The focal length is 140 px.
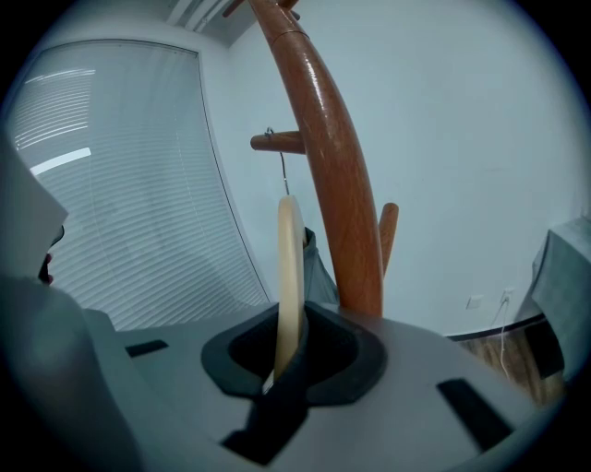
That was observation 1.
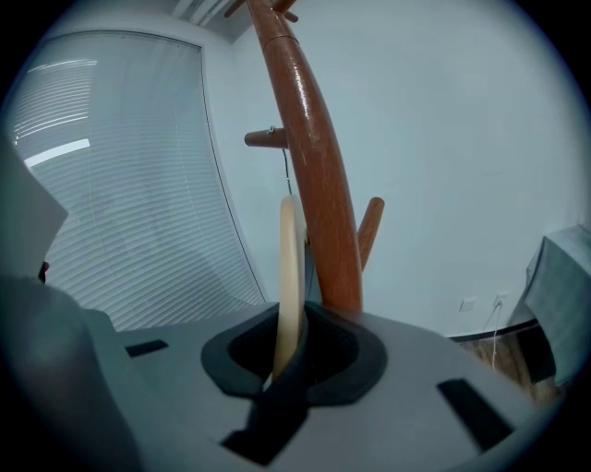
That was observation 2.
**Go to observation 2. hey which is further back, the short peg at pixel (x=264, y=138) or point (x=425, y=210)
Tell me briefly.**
Farther: point (x=425, y=210)

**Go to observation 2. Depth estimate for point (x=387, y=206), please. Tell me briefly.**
It's 19.3in away.

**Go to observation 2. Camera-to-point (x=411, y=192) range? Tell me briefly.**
16.8in or so.

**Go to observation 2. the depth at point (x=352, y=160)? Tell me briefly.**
Point (x=352, y=160) sits about 19.6in away.

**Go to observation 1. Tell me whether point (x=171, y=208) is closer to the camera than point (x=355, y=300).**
no

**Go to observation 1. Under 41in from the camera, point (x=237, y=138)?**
yes

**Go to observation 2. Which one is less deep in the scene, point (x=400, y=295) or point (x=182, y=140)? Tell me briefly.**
That would be point (x=182, y=140).

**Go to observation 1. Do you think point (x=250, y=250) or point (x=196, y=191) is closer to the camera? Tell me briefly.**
That would be point (x=196, y=191).

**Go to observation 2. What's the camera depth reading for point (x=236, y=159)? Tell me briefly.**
It's 24.0in away.

